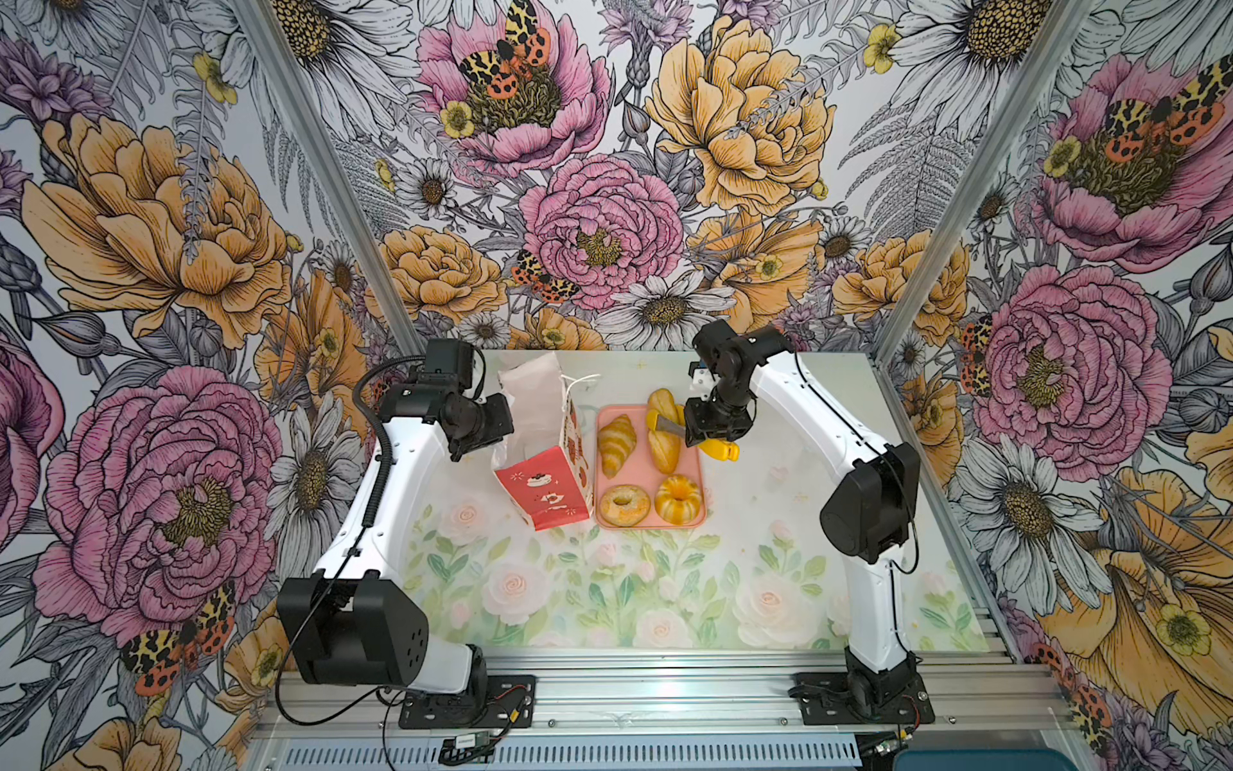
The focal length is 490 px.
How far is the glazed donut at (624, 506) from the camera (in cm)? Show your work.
Edges: (598, 506), (649, 506)
Actual span: about 9.7 cm
Span in pixels = 649 - 598 = 51 px
Distance from the camera = focal length * actual span / span in pixels = 490 * 9.7 / 51 = 93.2 cm
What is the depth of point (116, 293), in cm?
53.9
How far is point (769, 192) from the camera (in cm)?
95.3
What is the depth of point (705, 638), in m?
0.819
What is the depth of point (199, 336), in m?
0.639
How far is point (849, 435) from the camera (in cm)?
56.1
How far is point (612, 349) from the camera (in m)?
1.270
